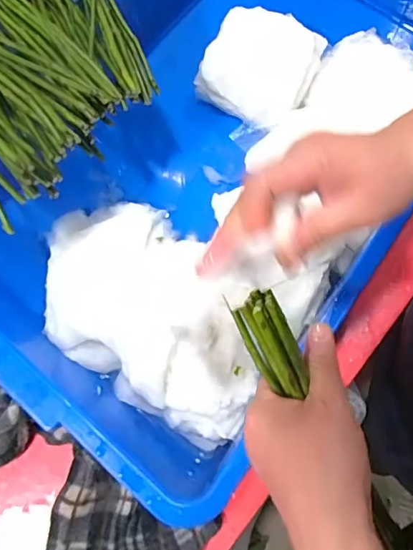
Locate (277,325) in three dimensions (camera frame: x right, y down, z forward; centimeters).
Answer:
(4.6, 2.9, 31.0)

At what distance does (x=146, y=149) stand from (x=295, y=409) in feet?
1.212

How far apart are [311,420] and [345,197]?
0.436 ft

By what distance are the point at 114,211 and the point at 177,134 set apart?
13.1cm

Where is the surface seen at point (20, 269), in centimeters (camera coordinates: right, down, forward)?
(-19.3, -1.5, 54.4)

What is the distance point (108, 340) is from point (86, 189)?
17.9cm

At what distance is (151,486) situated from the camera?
16.36 inches

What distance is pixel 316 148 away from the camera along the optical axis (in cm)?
24.6

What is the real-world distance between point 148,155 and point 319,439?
0.387m

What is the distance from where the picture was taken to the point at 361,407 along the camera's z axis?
0.683 meters

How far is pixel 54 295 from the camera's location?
510 mm

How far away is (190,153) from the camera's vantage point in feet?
1.853

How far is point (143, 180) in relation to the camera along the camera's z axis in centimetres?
56.2

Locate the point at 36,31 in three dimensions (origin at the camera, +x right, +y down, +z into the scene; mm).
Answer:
(-146, -211, 391)

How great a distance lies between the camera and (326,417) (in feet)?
0.974

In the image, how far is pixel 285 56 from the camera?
0.523m

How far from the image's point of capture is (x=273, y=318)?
30.9cm

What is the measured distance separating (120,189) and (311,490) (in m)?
0.381
